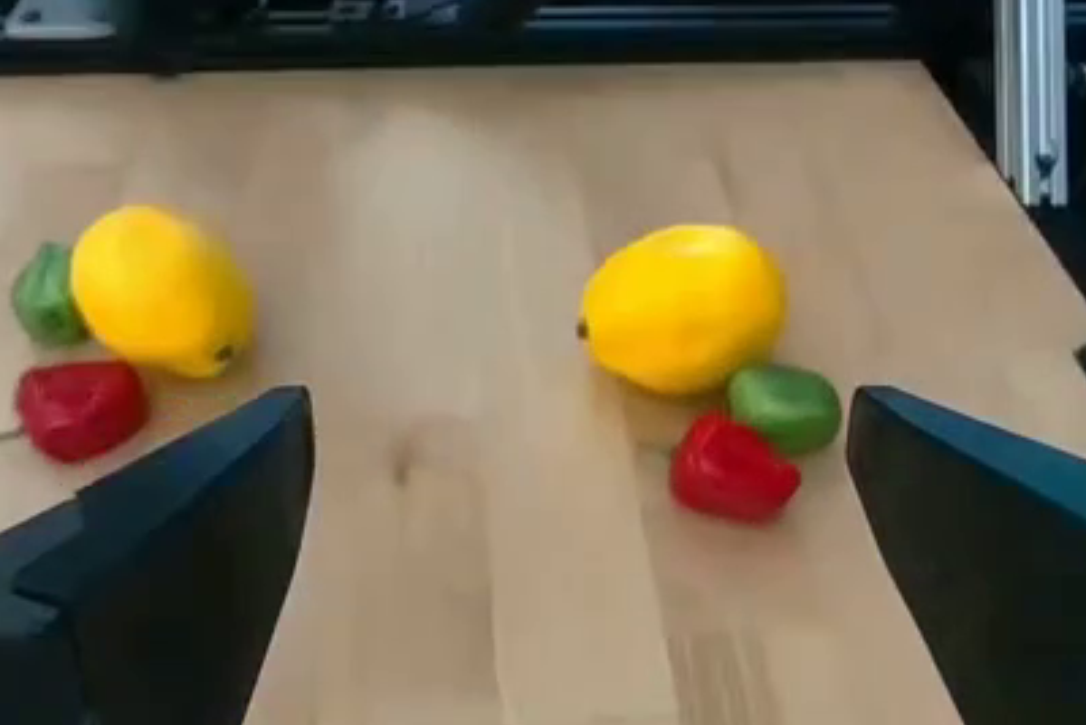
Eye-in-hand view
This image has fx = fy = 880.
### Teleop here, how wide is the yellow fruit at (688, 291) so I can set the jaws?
Probably around 0.063 m.

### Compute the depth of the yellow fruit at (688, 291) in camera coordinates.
That's 0.271 m.

